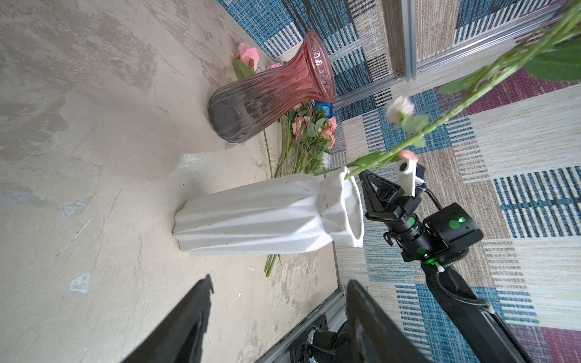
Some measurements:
Please estimate the real-world length of the white vase at (287, 214), taking its longest visible dimension. Give it in mm. Leave out the unit.
242
